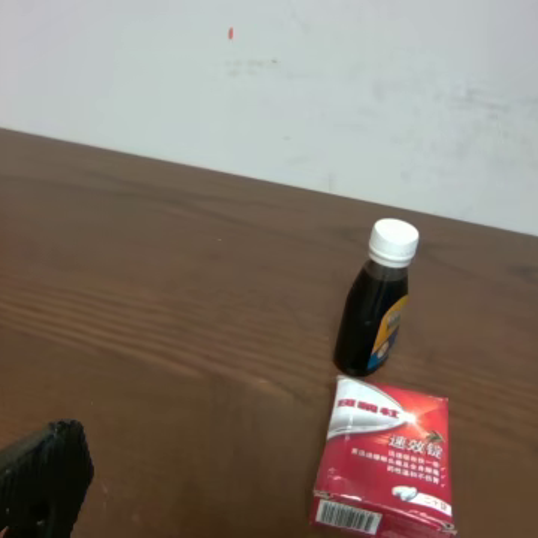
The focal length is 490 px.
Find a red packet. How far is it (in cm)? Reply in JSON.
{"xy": [383, 484], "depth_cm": 23.8}
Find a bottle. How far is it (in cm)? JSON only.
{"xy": [375, 301], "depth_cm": 32.1}
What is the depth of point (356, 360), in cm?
34.4
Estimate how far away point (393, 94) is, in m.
0.53
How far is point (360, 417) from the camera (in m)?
0.27
